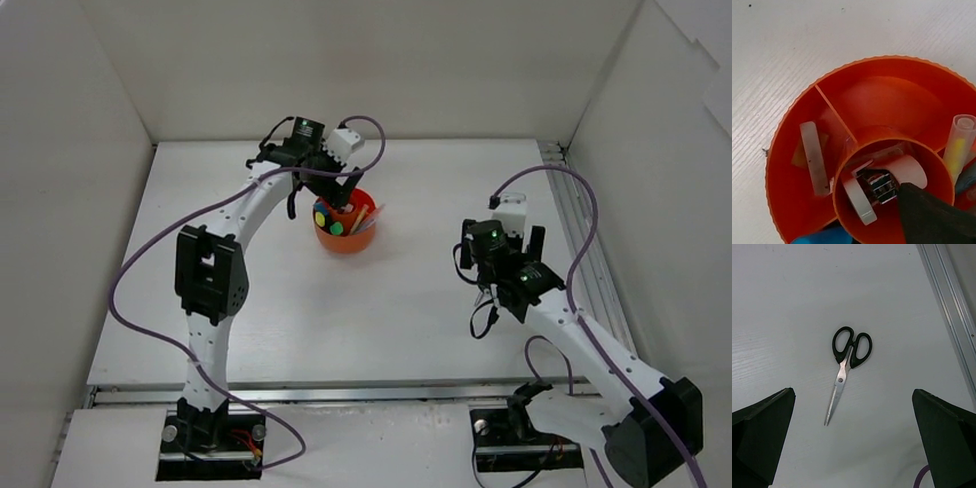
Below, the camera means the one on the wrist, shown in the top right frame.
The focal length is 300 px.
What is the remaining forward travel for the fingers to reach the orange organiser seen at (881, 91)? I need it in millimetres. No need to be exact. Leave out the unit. 112
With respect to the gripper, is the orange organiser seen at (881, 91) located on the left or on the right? right
